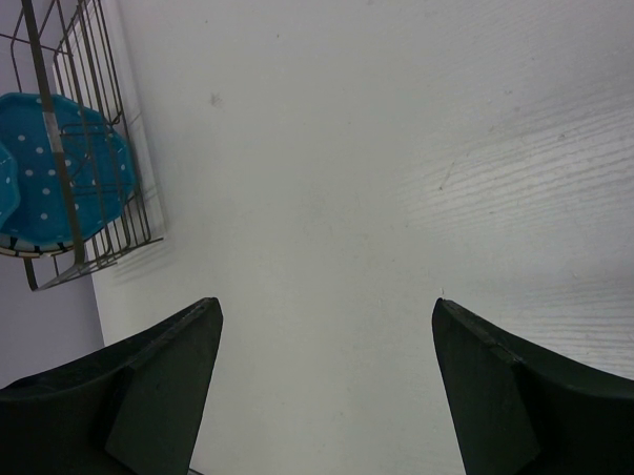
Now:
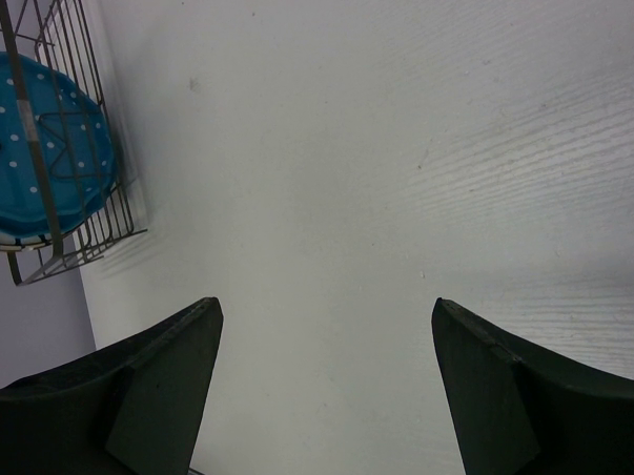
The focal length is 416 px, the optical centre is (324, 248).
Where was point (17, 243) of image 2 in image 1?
[36, 250]
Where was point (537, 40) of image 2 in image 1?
[558, 74]
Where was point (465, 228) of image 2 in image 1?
[484, 248]
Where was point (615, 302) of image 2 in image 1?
[630, 322]
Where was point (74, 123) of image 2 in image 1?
[95, 134]
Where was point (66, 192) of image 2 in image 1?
[86, 201]
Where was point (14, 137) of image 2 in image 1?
[39, 149]
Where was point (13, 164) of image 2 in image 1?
[36, 173]
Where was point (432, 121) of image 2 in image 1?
[454, 145]
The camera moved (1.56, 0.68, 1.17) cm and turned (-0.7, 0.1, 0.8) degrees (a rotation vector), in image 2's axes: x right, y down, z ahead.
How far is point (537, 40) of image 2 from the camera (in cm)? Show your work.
In image 1: (558, 74)
Lens distortion: small
Without the rotation = (558, 74) rotated by (0.7, -0.1, -0.8) degrees = (556, 65)
Shift in y = 65 - 40 = 25 px
Pixels from centre = 65 - 248 = -183 px
Depth = (focal length * move down - pixels from centre * move ahead) / shift = (416 * 0.68 - (-183) * 1.17) / 25 = (282.88 - (-214.11)) / 25 = 496.99 / 25 = 19.9 cm
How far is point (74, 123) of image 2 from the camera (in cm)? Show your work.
In image 1: (95, 134)
Lens distortion: small
Without the rotation = (95, 134) rotated by (0.7, -0.1, -0.8) degrees = (92, 132)
Shift in x = 92 - 74 = 18 px
Pixels from centre = 92 - 324 = -232 px
Depth = (focal length * move right - pixels from centre * move ahead) / shift = (416 * 1.56 - (-232) * 1.17) / 18 = (648.96 - (-271.44)) / 18 = 920.4 / 18 = 51.1 cm
